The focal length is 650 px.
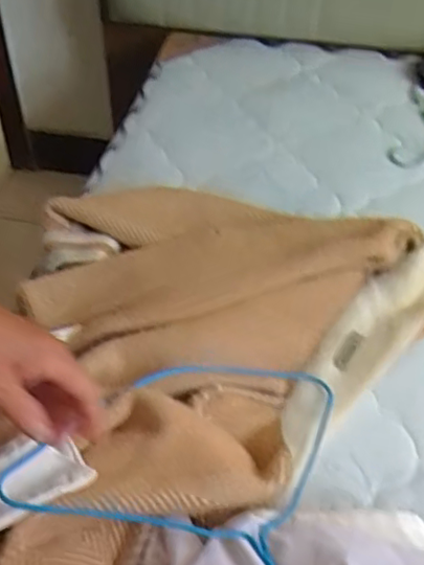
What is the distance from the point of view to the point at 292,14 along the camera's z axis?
1.345 metres

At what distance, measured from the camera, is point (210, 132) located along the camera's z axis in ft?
3.515

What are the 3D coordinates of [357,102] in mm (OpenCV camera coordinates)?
(236, -294, 1096)

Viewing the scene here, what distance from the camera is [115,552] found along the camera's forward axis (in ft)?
1.825

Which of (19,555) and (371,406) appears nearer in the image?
(19,555)

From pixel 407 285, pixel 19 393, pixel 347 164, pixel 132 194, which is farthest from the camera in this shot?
pixel 347 164

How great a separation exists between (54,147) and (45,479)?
1188 millimetres

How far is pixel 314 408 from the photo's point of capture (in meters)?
0.686

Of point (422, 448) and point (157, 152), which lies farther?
point (157, 152)

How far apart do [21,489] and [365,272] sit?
19.05 inches

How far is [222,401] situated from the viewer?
2.247ft

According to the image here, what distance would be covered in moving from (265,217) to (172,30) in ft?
1.816

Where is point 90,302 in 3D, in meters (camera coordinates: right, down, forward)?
(-0.144, 0.025, 0.764)

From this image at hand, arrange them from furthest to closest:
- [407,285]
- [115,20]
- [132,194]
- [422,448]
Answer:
[115,20], [132,194], [407,285], [422,448]

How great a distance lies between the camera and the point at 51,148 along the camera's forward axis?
1.599 metres

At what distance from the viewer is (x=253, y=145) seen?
1046mm

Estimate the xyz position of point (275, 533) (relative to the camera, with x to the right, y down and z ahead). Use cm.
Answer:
(5.4, 21.3, 54.9)

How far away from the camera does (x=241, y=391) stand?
2.276 ft

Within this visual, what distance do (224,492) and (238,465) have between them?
0.035 metres

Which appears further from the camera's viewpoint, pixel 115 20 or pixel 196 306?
pixel 115 20

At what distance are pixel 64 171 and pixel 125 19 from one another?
47.5cm

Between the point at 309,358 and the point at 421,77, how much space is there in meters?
0.692

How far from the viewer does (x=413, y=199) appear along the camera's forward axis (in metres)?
0.971
